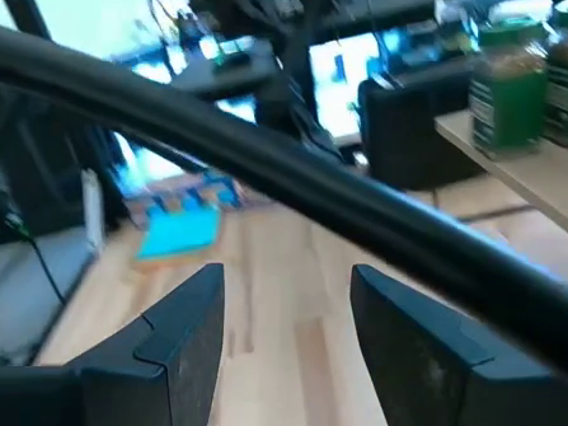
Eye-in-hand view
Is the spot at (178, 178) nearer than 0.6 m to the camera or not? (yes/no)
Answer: No
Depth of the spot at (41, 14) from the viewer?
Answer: Close to 62.5 cm.
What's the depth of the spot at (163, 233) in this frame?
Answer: It's roughly 66.8 cm from the lens.
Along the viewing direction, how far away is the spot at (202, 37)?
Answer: 49.3 cm, roughly.
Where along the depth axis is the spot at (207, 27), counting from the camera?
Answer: Around 49.0 cm.
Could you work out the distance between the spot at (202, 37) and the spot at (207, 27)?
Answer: I'd say 1.3 cm.
